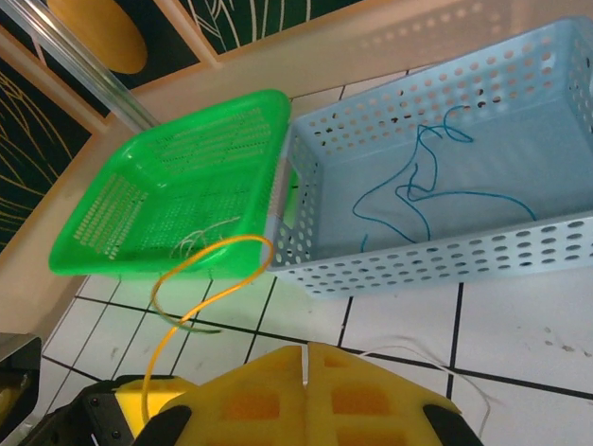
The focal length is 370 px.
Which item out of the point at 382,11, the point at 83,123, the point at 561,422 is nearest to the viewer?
the point at 561,422

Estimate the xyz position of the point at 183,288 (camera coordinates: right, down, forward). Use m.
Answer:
(-0.152, 0.088, 0.501)

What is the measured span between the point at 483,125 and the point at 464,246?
19.9 centimetres

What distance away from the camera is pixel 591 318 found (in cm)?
26.3

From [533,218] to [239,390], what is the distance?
1.079 feet

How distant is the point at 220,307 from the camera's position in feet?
1.464

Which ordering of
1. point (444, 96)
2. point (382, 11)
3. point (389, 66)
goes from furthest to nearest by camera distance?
point (389, 66) → point (382, 11) → point (444, 96)

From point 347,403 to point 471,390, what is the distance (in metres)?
0.252

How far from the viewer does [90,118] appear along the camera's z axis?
73.4cm

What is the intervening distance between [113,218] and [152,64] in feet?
0.953

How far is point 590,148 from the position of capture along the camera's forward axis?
328 mm

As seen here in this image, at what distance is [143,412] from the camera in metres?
0.235

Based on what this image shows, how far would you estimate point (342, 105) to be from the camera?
0.418 metres

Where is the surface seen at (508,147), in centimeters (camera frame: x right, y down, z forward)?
(21.1, -7.5, 37.2)

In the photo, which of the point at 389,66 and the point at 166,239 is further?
the point at 166,239

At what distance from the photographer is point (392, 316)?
336mm

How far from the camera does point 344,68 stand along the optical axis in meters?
0.559

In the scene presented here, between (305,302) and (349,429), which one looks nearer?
(349,429)

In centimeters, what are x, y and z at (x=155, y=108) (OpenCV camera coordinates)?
(-29.7, -24.1, 78.5)

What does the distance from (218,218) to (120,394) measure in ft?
1.079

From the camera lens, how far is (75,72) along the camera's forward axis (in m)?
0.703

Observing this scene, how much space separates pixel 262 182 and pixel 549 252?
25.4 centimetres

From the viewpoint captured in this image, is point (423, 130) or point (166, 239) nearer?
point (423, 130)
